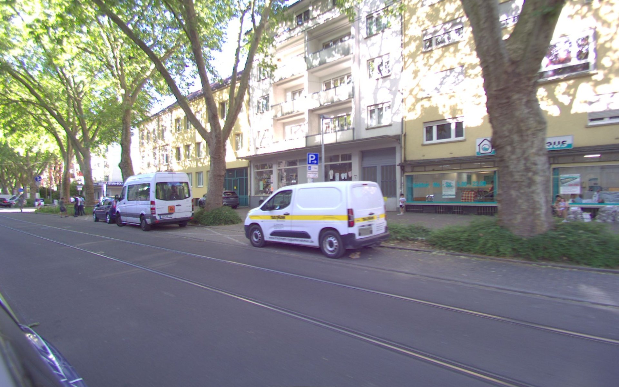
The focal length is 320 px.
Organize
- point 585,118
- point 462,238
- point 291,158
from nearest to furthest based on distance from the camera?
point 462,238
point 585,118
point 291,158

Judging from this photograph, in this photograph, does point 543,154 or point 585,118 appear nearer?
point 543,154

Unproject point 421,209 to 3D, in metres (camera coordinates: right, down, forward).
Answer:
(7.03, 1.01, 19.41)

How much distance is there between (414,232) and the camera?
9551mm

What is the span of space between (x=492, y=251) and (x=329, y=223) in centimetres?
355

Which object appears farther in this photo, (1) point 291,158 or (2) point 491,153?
(1) point 291,158

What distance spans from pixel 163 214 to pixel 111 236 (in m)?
2.16

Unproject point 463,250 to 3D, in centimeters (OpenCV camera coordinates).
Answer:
(369, 131, 748)

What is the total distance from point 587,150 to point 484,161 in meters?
4.31

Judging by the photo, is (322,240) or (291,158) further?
(291,158)

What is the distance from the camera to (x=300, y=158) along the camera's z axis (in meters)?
26.2

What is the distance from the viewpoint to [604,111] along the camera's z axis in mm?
14072

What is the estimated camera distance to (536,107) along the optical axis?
21.8ft

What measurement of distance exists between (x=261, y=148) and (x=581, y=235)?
25886 mm

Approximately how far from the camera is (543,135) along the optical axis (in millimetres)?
6645

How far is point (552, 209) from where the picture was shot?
265 inches

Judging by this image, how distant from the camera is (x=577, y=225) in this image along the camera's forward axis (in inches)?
260

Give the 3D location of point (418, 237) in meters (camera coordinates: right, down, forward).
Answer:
(3.20, 1.24, 9.02)

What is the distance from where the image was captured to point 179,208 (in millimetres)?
14580

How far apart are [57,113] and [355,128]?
100 feet

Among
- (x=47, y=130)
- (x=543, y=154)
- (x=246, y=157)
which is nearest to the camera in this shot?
(x=543, y=154)

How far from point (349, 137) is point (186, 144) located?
81.7ft

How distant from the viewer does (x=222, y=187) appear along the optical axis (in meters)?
16.4
